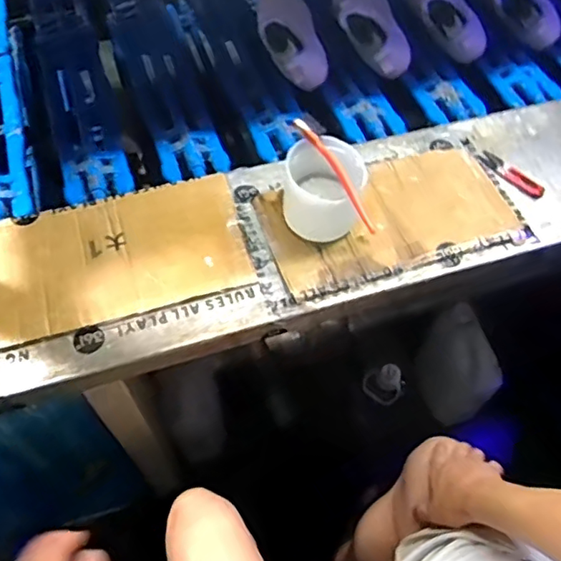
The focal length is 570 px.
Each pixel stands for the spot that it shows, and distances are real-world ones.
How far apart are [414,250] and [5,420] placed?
20.64 inches

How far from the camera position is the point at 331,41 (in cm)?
93.3

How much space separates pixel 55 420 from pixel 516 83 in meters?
0.856

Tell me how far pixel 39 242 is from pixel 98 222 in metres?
0.072

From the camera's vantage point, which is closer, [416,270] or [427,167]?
[416,270]

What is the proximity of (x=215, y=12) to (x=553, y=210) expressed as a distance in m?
0.663

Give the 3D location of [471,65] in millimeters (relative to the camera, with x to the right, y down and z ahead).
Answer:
(320, -361, 960)

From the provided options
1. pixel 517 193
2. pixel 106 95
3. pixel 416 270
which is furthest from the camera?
pixel 106 95

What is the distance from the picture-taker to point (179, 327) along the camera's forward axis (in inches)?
25.24

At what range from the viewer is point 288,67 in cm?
86.9

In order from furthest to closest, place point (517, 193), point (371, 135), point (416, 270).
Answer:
point (371, 135) > point (517, 193) > point (416, 270)

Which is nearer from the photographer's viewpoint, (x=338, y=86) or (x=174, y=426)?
(x=338, y=86)

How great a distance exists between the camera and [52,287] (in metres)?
0.655

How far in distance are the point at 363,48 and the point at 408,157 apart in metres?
0.249

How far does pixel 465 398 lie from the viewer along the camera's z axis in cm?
118.7

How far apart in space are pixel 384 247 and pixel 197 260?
0.227 meters

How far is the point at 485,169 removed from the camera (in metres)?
0.785

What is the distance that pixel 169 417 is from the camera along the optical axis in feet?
3.561

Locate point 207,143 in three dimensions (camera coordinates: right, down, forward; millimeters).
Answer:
(-107, -200, 831)

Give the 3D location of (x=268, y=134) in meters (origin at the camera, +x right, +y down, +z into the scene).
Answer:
(-0.018, -0.218, 0.850)

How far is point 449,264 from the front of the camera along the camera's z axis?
0.699 m

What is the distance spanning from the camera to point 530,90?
3.015 ft

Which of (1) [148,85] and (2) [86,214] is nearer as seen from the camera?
(2) [86,214]
